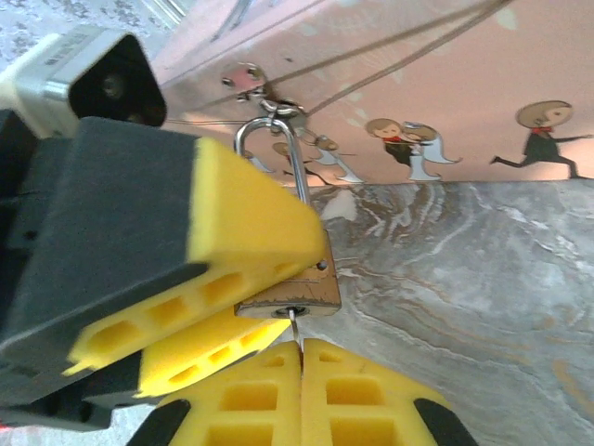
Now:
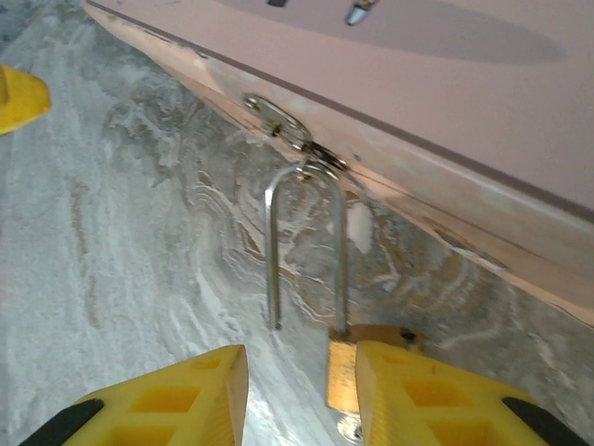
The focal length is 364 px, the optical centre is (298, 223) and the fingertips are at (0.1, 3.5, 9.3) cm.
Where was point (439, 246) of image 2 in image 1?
[409, 187]
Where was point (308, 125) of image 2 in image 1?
[257, 61]
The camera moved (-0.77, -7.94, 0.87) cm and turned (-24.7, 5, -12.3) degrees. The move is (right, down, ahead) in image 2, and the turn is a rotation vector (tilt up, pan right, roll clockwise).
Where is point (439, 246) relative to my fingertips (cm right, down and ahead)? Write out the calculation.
In image 1: (409, 187)
Lens distortion: small
With the camera's turn undone = (409, 187) rotated by (24.7, -5, 12.3) degrees = (411, 40)
Parallax in y = 40 - 246 = -206 px
Pixels from centre = 40 - 223 = -183 px
Depth = (focal length · move down - pixels from centre · move ahead) / parallax = (364 · (-7.94) - (-183) · 0.87) / (-206) = (-2890.16 - (-159.21)) / (-206) = -2730.95 / (-206) = 13.3 cm
Right of the camera = (x - centre x) · depth / focal length = (439 - 298) · 13.3 / 364 = 5.2 cm
Down from the camera = (y - centre y) · depth / focal length = (246 - 223) · 13.3 / 364 = 0.8 cm
From the fingertips = (right, down, depth) - fingertips = (5.2, 0.8, 13.3) - (0.1, 3.5, 9.3) = (5.1, -2.7, 4.0) cm
Would the fingertips close on that exact spot? no
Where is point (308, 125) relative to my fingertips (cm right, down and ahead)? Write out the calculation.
In image 1: (257, 61)
Lens distortion: small
With the camera's turn undone = (257, 61) rotated by (24.7, -5, 12.3) degrees = (273, -207)
Parallax in y = -207 - 125 = -332 px
Pixels from centre = -207 - 223 = -430 px
Depth = (focal length · move down - pixels from centre · move ahead) / parallax = (364 · (-7.94) - (-430) · 0.87) / (-332) = (-2890.16 - (-374.1)) / (-332) = -2516.06 / (-332) = 7.6 cm
Right of the camera = (x - centre x) · depth / focal length = (308 - 298) · 7.6 / 364 = 0.2 cm
Down from the camera = (y - centre y) · depth / focal length = (125 - 223) · 7.6 / 364 = -2.0 cm
From the fingertips = (right, down, depth) - fingertips = (0.2, -2.0, 7.6) - (0.1, 3.5, 9.3) = (0.1, -5.5, -1.7) cm
Would the fingertips close on that exact spot? no
